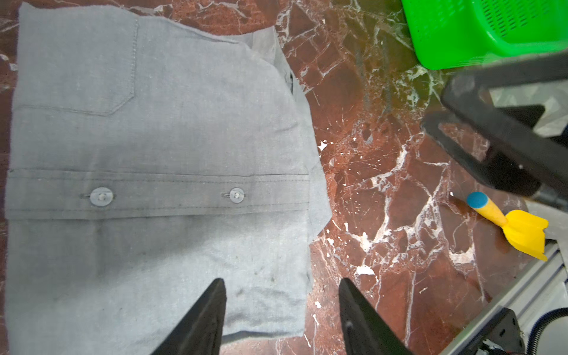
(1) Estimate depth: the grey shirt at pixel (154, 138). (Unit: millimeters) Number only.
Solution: 151
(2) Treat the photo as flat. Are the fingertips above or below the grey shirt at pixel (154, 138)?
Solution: below
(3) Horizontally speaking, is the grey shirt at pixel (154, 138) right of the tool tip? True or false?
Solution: false
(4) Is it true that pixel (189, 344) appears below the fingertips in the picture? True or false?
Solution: true
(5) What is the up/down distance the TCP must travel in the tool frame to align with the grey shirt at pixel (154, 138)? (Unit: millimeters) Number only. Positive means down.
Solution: -44
